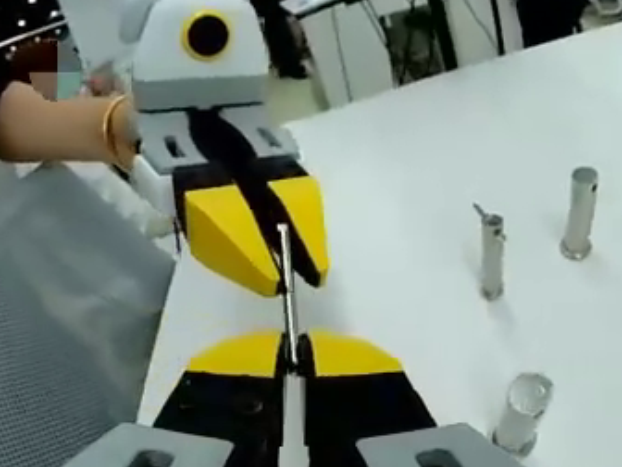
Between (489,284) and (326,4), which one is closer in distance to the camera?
(489,284)

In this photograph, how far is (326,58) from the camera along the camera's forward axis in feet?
6.080

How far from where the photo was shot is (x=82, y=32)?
3.303 m

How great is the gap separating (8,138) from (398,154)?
410 mm

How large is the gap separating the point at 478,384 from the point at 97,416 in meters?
0.263

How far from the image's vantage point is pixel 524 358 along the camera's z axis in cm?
20.2

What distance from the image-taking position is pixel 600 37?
48.8 centimetres

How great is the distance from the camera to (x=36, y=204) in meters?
0.297

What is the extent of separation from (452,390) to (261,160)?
16.7 cm

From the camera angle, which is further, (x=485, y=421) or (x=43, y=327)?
(x=43, y=327)

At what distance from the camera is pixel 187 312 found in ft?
1.054

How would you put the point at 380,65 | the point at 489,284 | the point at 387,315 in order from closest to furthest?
the point at 489,284 < the point at 387,315 < the point at 380,65

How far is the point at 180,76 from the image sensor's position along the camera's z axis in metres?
0.183

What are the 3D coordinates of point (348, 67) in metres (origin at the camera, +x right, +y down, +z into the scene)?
(0.205, -0.832, 1.862)

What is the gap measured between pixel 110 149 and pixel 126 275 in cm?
13.2

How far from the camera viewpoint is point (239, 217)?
137 mm

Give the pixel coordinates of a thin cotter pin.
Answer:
(286, 299)

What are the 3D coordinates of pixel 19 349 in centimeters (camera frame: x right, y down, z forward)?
(-20.4, 9.6, 21.8)
